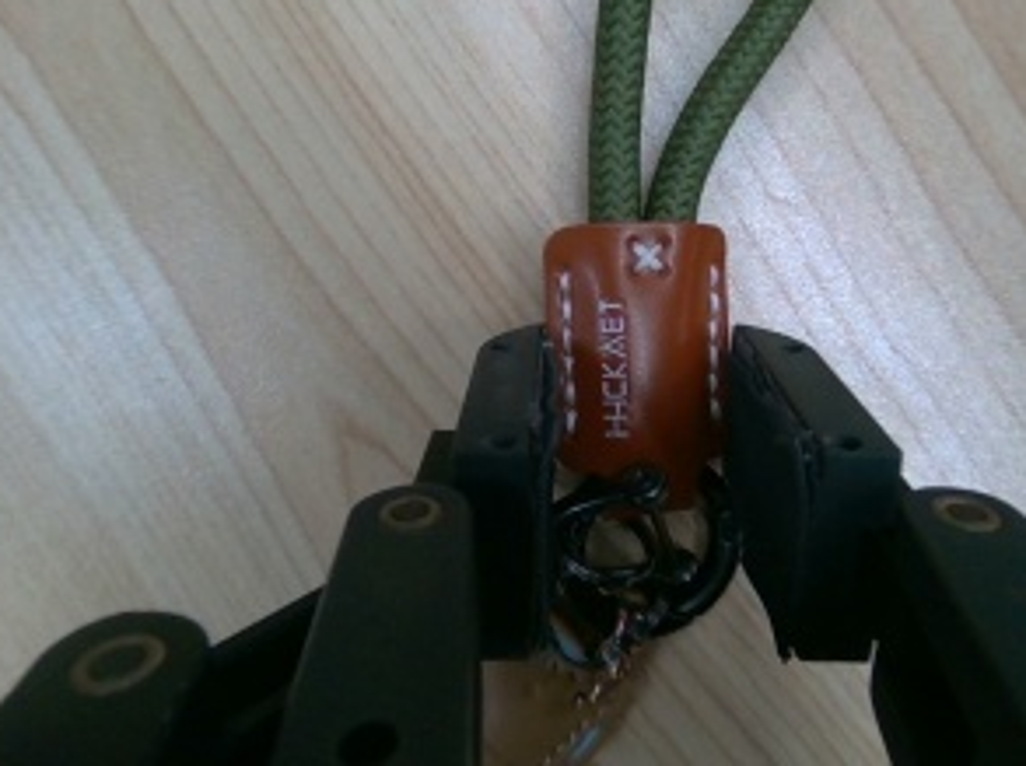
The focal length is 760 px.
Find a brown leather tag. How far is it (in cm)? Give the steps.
Position in the image: (635, 274)
Opposite edges: (635, 225), (635, 463)
Size in pixels = 463 - 225 = 238 px
Real size: about 2.7 cm
Depth = focal length * real size / size in pixels = 760 * 2.7 / 238 = 8.6 cm
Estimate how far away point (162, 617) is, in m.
0.06
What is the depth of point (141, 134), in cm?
11.4
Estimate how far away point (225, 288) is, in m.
0.11
